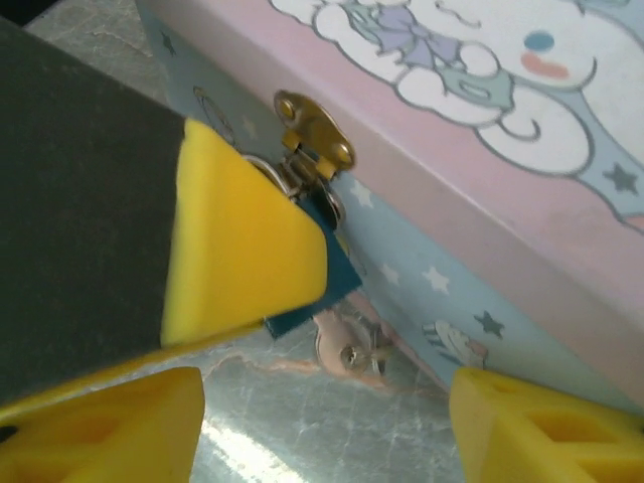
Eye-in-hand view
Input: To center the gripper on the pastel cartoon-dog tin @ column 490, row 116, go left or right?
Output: The pastel cartoon-dog tin? right.
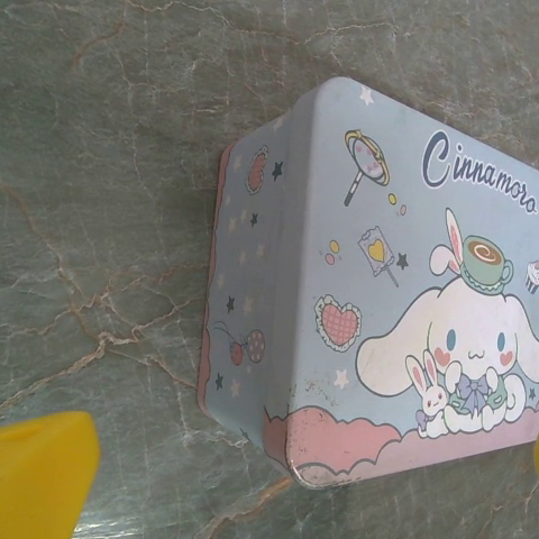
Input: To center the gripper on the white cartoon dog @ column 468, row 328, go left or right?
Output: The white cartoon dog @ column 468, row 328? right.
